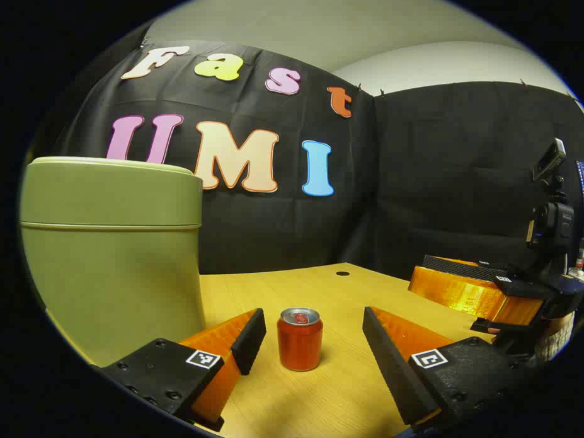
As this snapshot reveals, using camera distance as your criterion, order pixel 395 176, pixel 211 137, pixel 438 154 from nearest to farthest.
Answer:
pixel 211 137, pixel 438 154, pixel 395 176

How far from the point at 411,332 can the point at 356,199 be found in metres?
0.958

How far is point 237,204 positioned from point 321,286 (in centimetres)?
43.2

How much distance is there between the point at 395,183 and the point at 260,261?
813mm

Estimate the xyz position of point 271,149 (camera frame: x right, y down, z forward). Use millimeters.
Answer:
(-88, -316, 760)

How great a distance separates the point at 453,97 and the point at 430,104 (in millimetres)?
174

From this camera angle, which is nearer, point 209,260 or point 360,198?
point 209,260

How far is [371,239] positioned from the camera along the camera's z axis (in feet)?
3.428

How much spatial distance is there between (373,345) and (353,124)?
1.178 metres

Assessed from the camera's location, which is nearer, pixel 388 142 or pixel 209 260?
pixel 209 260

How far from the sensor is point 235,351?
3.13 inches

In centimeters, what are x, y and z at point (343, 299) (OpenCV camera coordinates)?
(13.6, 24.9, 49.8)

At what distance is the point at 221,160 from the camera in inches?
26.28

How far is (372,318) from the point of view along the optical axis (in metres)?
0.115

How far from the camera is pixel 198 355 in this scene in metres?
0.064

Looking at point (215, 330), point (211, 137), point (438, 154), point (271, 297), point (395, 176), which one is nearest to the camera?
point (215, 330)

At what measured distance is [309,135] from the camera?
2.794 ft

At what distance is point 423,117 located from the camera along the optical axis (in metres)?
0.843

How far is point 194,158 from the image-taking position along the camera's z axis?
619 millimetres

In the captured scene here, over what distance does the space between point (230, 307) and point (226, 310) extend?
0.018m

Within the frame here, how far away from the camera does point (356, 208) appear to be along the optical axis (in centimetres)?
99.1

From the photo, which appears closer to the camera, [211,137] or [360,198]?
[211,137]

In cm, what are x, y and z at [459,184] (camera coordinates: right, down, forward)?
(78.1, -19.3, 69.7)
